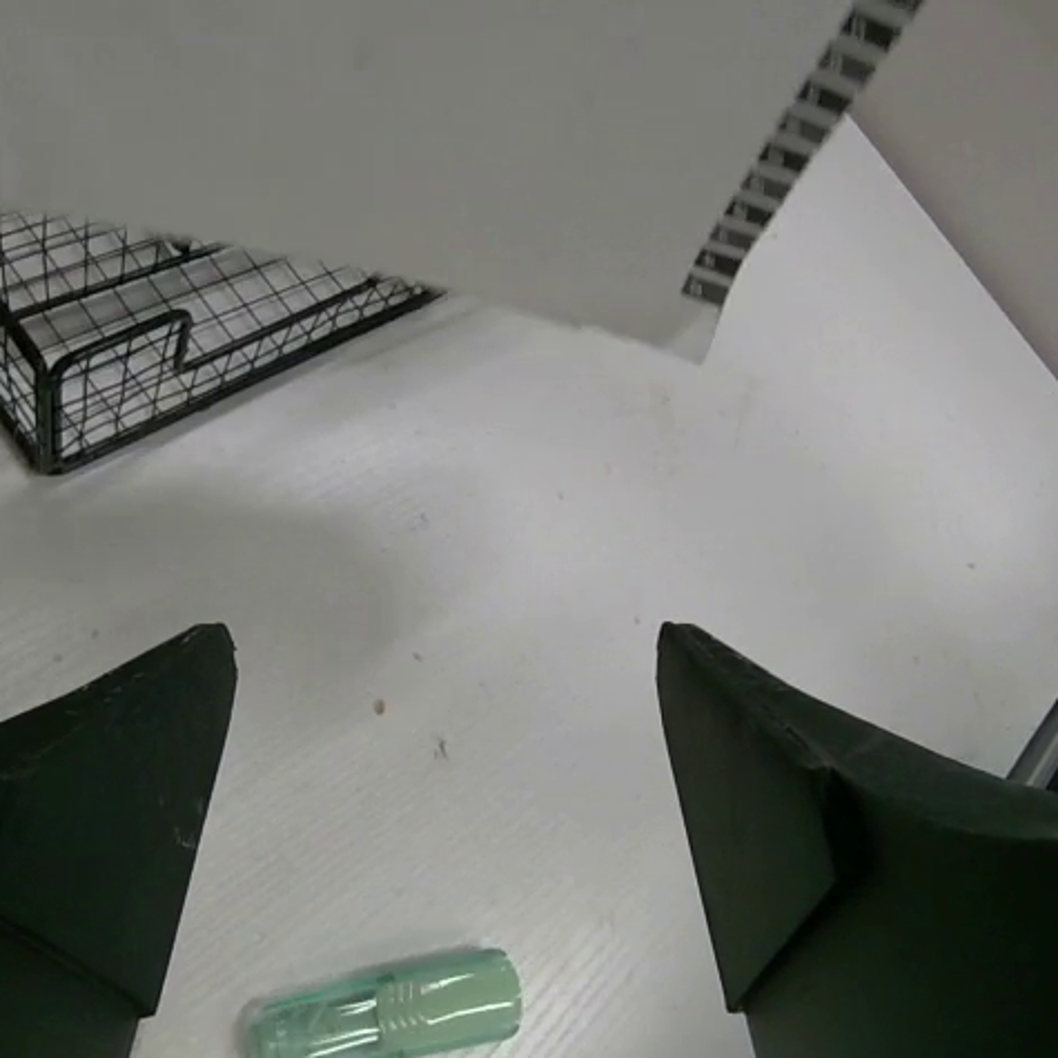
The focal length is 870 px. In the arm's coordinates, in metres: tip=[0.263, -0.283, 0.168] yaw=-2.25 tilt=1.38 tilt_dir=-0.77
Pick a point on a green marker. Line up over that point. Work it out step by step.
Green marker: pixel (437, 1003)
Going straight down, the gripper lands at: (254, 805)
Offset right in the picture ≈ 0.061 m
Offset up in the picture ≈ -0.058 m
Picture right, in the arm's axes = (cos(yaw), sin(yaw)) = (cos(-2.25), sin(-2.25)) = (-0.628, -0.778)
Picture up, in the arm's axes = (-sin(yaw), cos(yaw)) = (0.778, -0.628)
Move = offset right × picture right + offset up × picture up = 0.061 × (-0.628, -0.778) + (-0.058) × (0.778, -0.628) = (-0.083, -0.011) m
New position = tip + move = (0.263, -0.283) + (-0.083, -0.011) = (0.180, -0.294) m
Distance to move = √((-0.083)² + (-0.011)²) = 0.084 m
Lined up before moving (within 0.02 m)? 0.084 ≥ 0.02, so no
